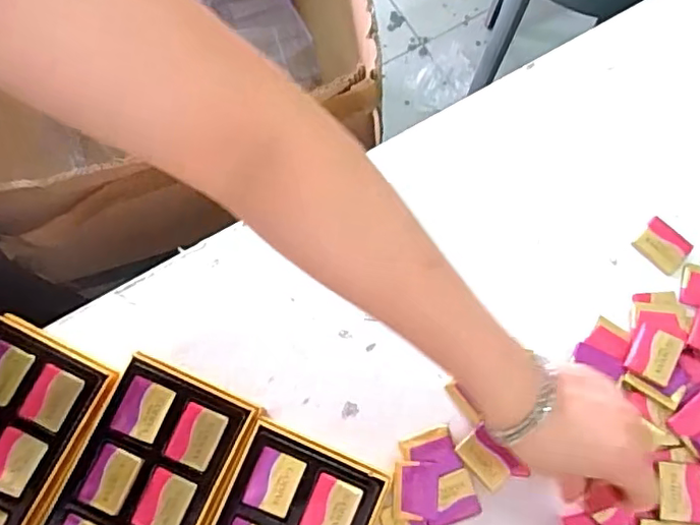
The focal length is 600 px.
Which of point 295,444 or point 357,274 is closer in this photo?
point 357,274

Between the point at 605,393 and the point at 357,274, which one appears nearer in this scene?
the point at 357,274

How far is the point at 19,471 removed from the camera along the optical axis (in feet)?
1.393

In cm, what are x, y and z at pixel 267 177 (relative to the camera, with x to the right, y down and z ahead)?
(-3.9, -4.0, 28.2)

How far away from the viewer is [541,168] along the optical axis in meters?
0.506

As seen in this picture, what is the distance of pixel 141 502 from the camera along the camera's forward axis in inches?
16.29

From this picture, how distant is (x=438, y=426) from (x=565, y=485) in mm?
97

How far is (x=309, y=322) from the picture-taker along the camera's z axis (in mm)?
478

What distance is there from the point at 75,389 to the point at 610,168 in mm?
457

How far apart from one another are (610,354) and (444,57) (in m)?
1.083

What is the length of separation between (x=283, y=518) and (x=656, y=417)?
0.280 meters

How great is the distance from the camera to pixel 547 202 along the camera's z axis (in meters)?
0.504

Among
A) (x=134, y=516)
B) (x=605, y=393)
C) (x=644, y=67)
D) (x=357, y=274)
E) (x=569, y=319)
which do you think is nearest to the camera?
(x=357, y=274)

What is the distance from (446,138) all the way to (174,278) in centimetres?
25.8

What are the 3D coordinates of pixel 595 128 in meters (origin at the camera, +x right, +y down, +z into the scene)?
(0.212, -0.115, 0.511)

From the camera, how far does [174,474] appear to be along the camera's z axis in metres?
0.420

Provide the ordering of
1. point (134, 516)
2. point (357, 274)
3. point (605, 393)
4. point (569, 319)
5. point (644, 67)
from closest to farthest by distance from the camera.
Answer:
1. point (357, 274)
2. point (605, 393)
3. point (134, 516)
4. point (569, 319)
5. point (644, 67)

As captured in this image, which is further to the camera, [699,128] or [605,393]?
[699,128]

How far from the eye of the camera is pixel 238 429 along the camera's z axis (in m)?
0.425

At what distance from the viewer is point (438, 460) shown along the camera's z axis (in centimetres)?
43.7

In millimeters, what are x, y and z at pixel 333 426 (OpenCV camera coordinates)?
(-13, 124, 451)

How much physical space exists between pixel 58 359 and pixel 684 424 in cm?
45.9

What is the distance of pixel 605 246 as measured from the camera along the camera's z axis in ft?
1.587
